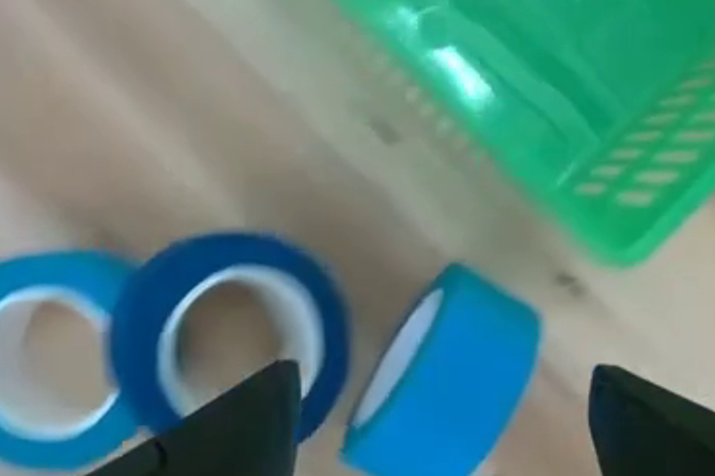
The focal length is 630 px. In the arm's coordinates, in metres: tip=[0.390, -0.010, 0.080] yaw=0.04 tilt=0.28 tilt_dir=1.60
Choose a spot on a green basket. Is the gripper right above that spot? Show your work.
Green basket: pixel (616, 47)
Spot straight below the gripper: (434, 352)
Error right in the image ≈ 0.059 m
Error up in the image ≈ 0.084 m
Image right, in the arm's axes = (cos(yaw), sin(yaw)) = (cos(0.04), sin(0.04)) = (0.999, 0.040)
Image up, in the arm's axes = (-sin(yaw), cos(yaw)) = (-0.040, 0.999)
Move = error right × image right + error up × image up = 0.059 × (0.999, 0.040) + 0.084 × (-0.040, 0.999) = (0.056, 0.086) m
Goal = tip + move = (0.390, -0.010) + (0.056, 0.086) = (0.446, 0.076) m
Length of the move = √(0.056² + 0.086²) = 0.103 m
Lined up (within 0.02 m)? 0.103 ≥ 0.02, so no
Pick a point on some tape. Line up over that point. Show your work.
Tape: pixel (445, 391)
Spot straight below the gripper: (434, 352)
Error right in the image ≈ 0.003 m
Error up in the image ≈ -0.009 m
Image right, in the arm's axes = (cos(yaw), sin(yaw)) = (cos(0.04), sin(0.04)) = (0.999, 0.040)
Image up, in the arm's axes = (-sin(yaw), cos(yaw)) = (-0.040, 0.999)
Move = error right × image right + error up × image up = 0.003 × (0.999, 0.040) + (-0.009) × (-0.040, 0.999) = (0.003, -0.009) m
Goal = tip + move = (0.390, -0.010) + (0.003, -0.009) = (0.393, -0.019) m
Length of the move = √(0.003² + (-0.009)²) = 0.009 m
Lined up before the move (within 0.02 m)? 0.009 < 0.02, so yes
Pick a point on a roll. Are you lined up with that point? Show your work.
Roll: pixel (206, 261)
Spot straight below the gripper: (434, 352)
Error right in the image ≈ -0.056 m
Error up in the image ≈ 0.019 m
Image right, in the arm's axes = (cos(yaw), sin(yaw)) = (cos(0.04), sin(0.04)) = (0.999, 0.040)
Image up, in the arm's axes = (-sin(yaw), cos(yaw)) = (-0.040, 0.999)
Move = error right × image right + error up × image up = -0.056 × (0.999, 0.040) + 0.019 × (-0.040, 0.999) = (-0.057, 0.017) m
Goal = tip + move = (0.390, -0.010) + (-0.057, 0.017) = (0.333, 0.007) m
Length of the move = √((-0.057)² + 0.017²) = 0.059 m
Lined up (within 0.02 m)? 0.059 ≥ 0.02, so no
